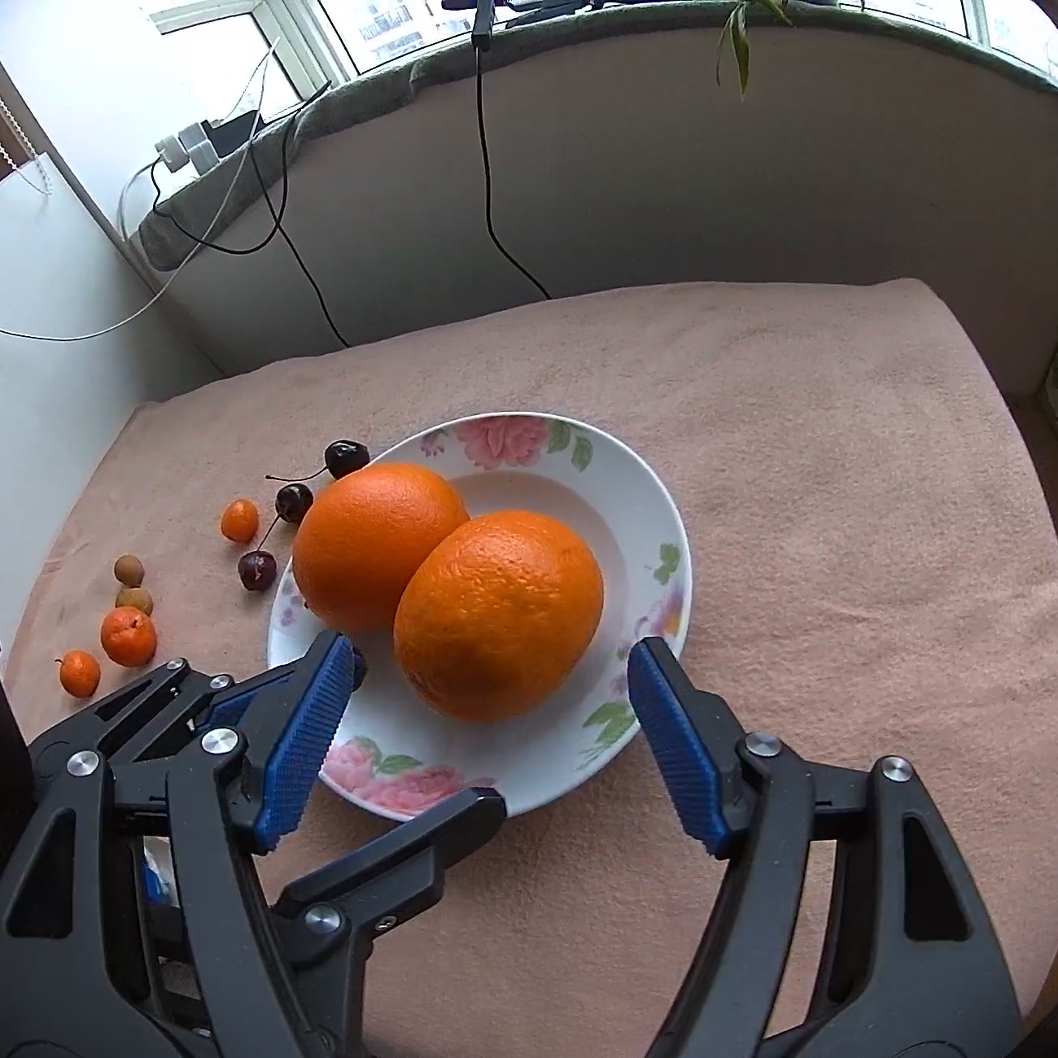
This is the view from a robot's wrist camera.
<question>To wedge a folded napkin into the gap between the kumquat and the rougher orange seen at [498, 615], which side of the rougher orange seen at [498, 615] should it go against, from the camera's view: right or left?</question>
<answer>left</answer>
<question>Could the gripper sweep through the whole left half of the photo and hit the kumquat?</question>
<answer>yes</answer>
<question>If the kumquat and the smoother orange seen at [376, 542] were towed in a line straight toward the camera, would the kumquat be in front?</question>
<answer>no</answer>
<question>Towing the kumquat and the rougher orange seen at [498, 615] away from the lens together, is the kumquat the trailing one?</question>
<answer>no</answer>
